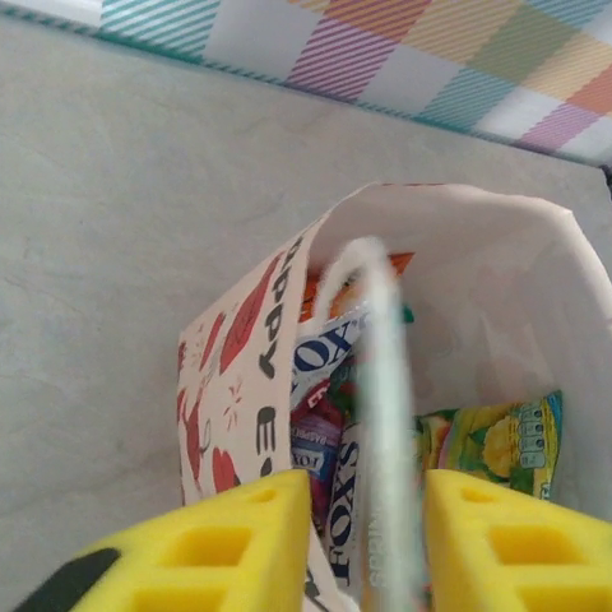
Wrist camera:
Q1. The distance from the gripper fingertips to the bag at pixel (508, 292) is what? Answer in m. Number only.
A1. 0.200

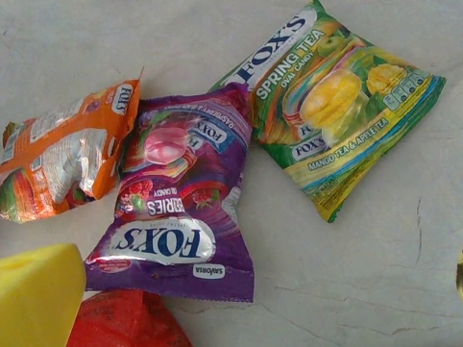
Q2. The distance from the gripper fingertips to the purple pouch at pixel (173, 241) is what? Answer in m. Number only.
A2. 0.192

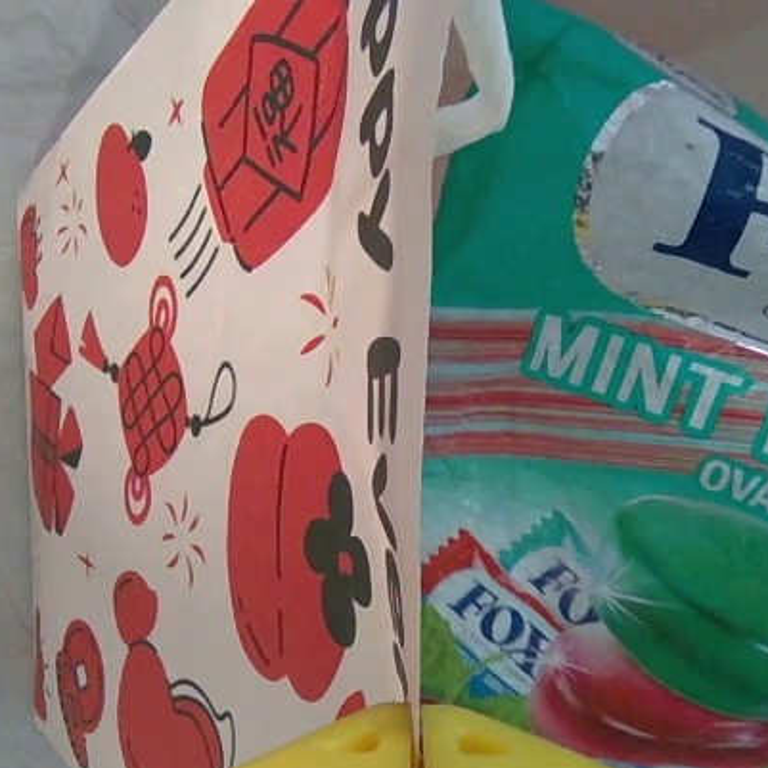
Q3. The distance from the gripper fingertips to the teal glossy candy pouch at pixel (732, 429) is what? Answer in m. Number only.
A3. 0.062

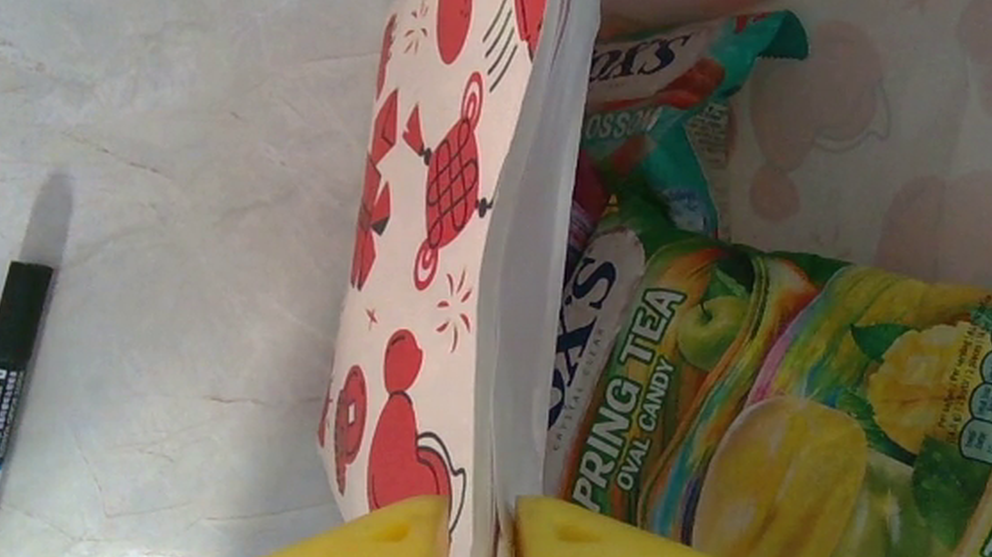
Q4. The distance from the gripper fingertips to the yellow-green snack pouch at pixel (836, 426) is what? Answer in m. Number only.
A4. 0.100

